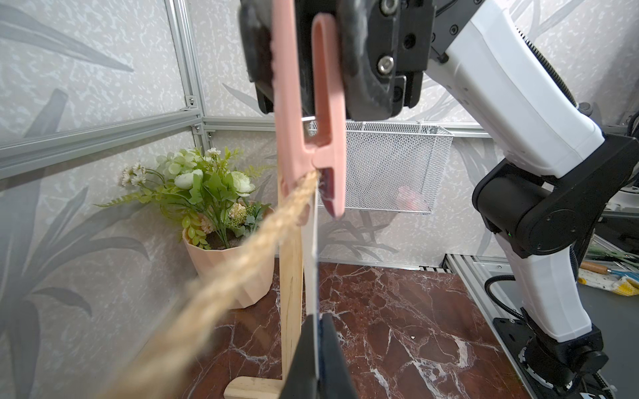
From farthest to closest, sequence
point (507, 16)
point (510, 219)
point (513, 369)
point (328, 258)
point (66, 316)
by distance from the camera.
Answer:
point (328, 258) > point (513, 369) > point (66, 316) > point (510, 219) > point (507, 16)

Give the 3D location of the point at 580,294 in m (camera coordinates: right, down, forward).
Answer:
(0.375, 0.128, 0.319)

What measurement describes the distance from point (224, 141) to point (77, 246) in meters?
0.369

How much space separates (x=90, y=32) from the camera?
1.147 feet

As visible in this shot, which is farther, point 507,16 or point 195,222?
point 195,222

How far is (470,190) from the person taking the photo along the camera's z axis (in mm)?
619

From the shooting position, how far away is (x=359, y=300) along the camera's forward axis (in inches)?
21.97

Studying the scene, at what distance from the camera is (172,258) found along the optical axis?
543 millimetres

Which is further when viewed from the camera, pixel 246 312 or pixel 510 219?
pixel 246 312

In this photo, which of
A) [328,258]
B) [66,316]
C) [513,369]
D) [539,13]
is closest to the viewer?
[66,316]

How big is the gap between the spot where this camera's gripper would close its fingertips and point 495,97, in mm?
234

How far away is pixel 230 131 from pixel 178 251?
321 mm

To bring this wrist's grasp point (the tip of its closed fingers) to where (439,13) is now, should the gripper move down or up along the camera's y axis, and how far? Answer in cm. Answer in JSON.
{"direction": "up", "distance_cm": 18.0}

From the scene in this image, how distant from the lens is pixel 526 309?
1.198ft

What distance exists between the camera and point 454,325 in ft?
1.653

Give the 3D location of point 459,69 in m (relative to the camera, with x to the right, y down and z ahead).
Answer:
(0.120, -0.102, 0.189)

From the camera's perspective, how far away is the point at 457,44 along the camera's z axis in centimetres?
17.9

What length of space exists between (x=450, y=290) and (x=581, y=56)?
0.566m

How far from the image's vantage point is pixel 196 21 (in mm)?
519

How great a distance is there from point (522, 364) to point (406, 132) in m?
0.493

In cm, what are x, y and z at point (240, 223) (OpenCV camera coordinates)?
(-18.1, 5.5, 52.1)

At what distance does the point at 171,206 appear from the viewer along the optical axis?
0.440 m

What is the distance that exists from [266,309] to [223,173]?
12.30 inches

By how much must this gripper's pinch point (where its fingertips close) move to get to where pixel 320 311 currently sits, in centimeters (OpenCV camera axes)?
(0.7, 20.1, 43.4)

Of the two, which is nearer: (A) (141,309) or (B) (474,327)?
(A) (141,309)

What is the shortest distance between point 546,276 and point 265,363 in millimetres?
468

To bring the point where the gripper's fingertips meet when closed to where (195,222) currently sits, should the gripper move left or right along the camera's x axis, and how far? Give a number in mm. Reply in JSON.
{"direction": "left", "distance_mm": 260}
